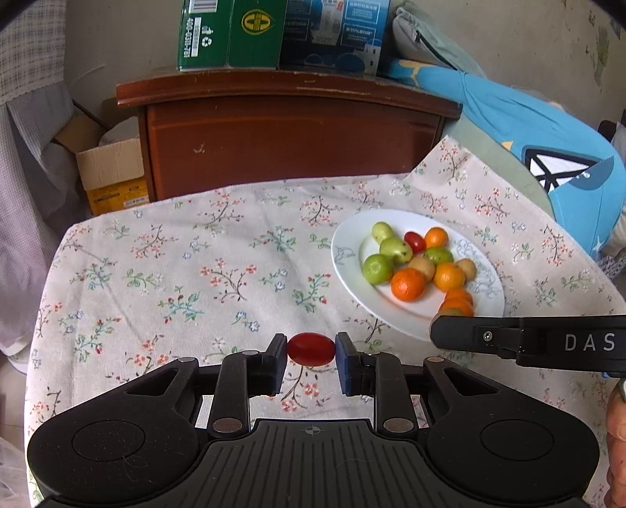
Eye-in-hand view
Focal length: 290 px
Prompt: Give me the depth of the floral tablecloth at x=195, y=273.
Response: ~26.4 cm

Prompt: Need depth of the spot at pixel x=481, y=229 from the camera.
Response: ~38.9 cm

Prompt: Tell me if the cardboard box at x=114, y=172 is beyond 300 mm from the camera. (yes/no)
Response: Yes

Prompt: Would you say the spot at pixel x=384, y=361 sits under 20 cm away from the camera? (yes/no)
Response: Yes

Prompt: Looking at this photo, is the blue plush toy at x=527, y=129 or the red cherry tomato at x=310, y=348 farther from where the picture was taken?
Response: The blue plush toy

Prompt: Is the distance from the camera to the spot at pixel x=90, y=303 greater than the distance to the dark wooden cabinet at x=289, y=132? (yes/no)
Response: No

